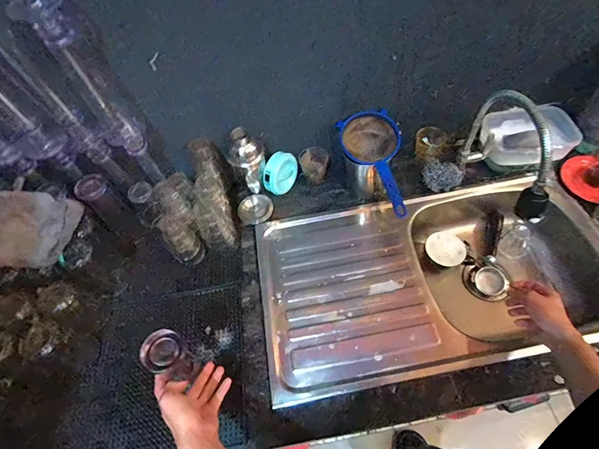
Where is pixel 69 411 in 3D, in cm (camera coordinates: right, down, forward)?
(-41.4, 33.7, 62.3)

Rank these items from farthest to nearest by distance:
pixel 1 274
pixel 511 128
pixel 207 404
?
pixel 511 128 → pixel 1 274 → pixel 207 404

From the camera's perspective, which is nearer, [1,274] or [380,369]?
[380,369]

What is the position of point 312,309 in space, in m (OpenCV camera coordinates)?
(0.028, 0.177, 0.701)

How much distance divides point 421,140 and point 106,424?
928mm

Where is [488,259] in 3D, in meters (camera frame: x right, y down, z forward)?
(0.475, 0.088, 0.828)

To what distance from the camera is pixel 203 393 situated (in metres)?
0.56

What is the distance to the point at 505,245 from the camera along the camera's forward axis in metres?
0.85

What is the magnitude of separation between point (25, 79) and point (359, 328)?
0.74m

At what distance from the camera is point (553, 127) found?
31.34 inches

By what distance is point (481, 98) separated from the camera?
729 millimetres

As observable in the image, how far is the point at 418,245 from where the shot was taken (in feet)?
2.87

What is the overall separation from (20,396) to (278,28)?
826 mm

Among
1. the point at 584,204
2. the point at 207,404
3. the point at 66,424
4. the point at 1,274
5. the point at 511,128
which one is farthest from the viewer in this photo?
the point at 511,128

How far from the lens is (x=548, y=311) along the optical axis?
21.96 inches

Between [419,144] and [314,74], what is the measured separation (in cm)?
32.1

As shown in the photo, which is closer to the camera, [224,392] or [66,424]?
[224,392]

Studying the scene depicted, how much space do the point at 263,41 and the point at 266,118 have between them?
0.17 meters

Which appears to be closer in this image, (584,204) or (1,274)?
(1,274)

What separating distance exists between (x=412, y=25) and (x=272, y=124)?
363 mm

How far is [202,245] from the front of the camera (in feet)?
2.58

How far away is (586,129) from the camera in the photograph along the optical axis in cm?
83.9

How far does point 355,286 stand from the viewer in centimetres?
72.1
